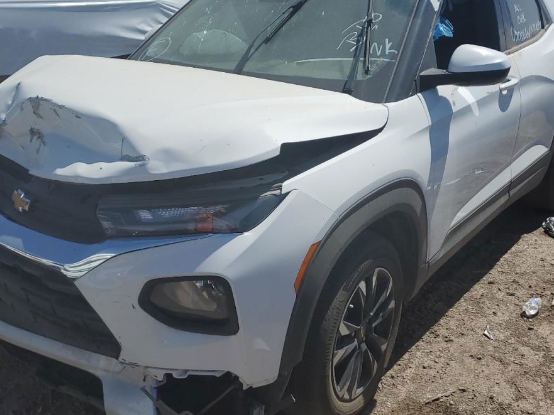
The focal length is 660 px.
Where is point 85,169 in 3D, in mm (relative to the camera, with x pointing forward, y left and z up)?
(2172, 627, 126)

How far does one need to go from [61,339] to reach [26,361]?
0.37m

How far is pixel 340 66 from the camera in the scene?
2.95 metres

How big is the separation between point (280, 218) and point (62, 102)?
0.91 meters

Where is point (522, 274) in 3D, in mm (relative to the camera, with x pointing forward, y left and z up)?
(4324, -1594, -432)

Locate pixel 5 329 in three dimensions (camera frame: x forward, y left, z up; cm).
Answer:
(230, 93, -42)

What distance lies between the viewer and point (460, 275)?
4.29 m

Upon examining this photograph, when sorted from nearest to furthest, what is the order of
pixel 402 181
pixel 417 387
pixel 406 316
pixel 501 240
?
1. pixel 402 181
2. pixel 417 387
3. pixel 406 316
4. pixel 501 240

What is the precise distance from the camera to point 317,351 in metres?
2.38

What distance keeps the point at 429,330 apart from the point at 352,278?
1.37 m

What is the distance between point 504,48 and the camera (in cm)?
380

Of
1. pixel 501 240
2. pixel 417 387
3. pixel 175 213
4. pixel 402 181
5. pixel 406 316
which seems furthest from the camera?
pixel 501 240

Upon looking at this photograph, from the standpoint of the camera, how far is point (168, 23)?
12.6 ft

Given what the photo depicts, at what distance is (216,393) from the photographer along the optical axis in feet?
7.18

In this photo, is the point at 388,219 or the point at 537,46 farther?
the point at 537,46

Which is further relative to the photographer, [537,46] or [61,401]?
[537,46]

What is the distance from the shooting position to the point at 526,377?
3249mm

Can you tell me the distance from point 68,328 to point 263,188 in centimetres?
78

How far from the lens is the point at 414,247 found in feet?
9.66

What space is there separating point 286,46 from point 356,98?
0.62m

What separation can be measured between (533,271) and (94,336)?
125 inches

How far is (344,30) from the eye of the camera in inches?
122

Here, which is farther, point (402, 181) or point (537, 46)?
point (537, 46)
